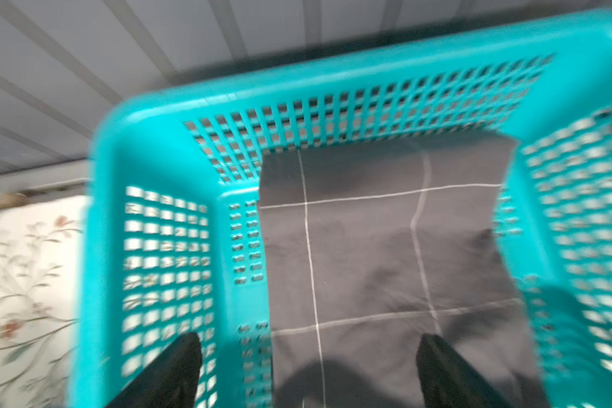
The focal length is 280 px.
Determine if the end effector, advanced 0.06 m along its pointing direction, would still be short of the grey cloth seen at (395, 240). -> yes
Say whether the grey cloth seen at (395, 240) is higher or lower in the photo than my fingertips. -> higher
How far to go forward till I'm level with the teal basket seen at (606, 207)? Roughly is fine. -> ~0.11 m
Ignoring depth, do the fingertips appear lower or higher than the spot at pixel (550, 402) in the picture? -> higher
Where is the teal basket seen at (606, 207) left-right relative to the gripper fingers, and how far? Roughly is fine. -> right by 0.20 m
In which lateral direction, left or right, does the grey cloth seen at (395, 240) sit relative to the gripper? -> right
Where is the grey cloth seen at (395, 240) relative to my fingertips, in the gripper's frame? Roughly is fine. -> right by 0.06 m, down by 0.03 m, forward by 0.11 m
